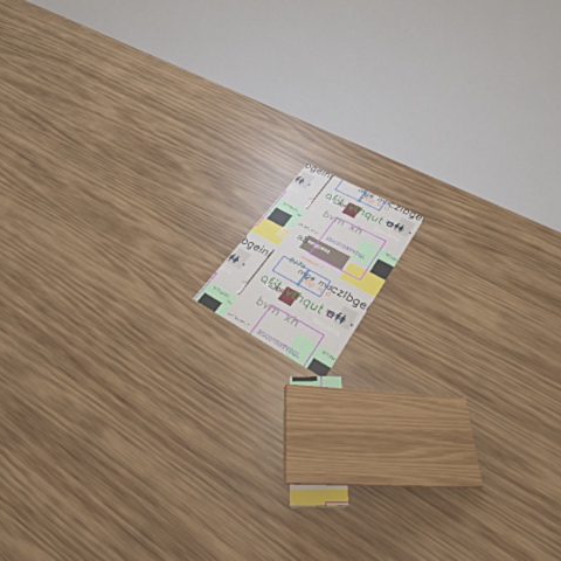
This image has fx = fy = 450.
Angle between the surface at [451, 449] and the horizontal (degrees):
17°
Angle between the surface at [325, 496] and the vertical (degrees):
90°
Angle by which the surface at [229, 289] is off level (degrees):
0°
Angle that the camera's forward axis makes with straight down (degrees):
30°
